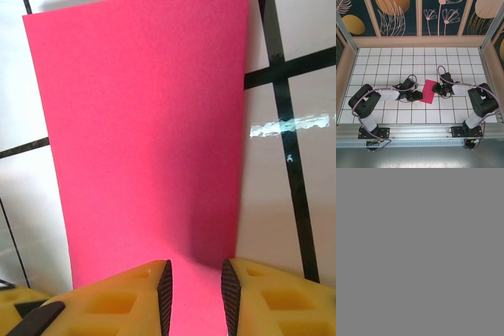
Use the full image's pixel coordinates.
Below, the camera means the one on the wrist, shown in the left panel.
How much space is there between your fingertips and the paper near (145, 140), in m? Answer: Approximately 0.05 m.
